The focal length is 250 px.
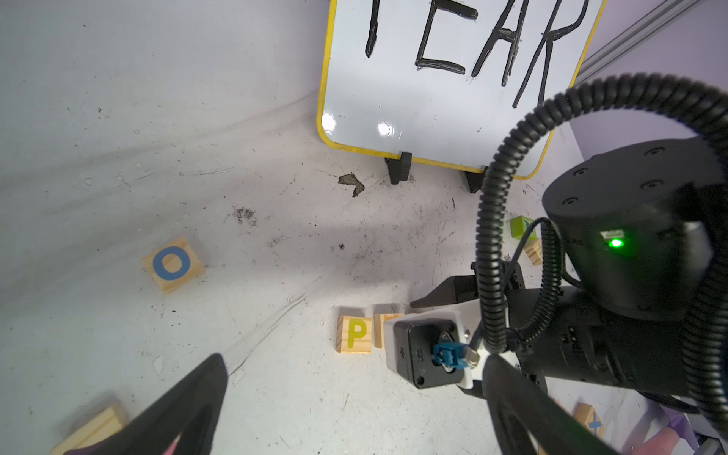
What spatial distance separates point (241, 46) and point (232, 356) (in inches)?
11.95

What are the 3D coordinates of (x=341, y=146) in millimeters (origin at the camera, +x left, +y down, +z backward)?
(18, -80, -281)

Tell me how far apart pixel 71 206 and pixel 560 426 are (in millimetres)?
300

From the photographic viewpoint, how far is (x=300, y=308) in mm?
237

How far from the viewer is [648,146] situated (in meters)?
0.125

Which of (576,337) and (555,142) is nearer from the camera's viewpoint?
(576,337)

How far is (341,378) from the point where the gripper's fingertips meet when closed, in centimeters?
16.1

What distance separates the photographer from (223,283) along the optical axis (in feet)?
0.712

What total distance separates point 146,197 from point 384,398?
269 mm

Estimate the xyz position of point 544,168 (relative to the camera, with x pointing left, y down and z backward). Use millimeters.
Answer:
(-357, -101, -490)

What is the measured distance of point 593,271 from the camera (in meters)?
0.127

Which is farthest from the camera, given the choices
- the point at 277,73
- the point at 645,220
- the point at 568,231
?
the point at 277,73

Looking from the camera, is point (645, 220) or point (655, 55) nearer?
point (645, 220)

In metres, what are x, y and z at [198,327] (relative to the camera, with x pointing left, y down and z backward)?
(0.126, 0.076, -0.201)

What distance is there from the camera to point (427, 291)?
11.78 inches

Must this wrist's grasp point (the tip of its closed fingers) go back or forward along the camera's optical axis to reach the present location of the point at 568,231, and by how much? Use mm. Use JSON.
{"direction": "forward", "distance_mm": 30}

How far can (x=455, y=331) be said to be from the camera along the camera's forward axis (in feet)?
0.527

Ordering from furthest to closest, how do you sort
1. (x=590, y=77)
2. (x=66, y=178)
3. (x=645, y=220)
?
(x=590, y=77), (x=66, y=178), (x=645, y=220)

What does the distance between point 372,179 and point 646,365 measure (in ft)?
0.832

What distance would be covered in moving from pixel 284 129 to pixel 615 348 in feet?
1.013

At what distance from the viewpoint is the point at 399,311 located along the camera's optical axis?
27.8cm

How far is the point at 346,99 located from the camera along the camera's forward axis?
0.870 ft

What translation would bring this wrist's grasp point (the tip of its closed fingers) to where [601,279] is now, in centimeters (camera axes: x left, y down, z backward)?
(-12.1, -2.5, -3.1)

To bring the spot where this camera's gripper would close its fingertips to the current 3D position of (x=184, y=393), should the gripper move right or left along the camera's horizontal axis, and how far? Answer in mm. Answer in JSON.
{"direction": "left", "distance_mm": 50}

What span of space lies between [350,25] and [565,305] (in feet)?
0.903

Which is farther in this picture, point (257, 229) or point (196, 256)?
point (257, 229)

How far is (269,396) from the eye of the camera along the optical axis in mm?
207
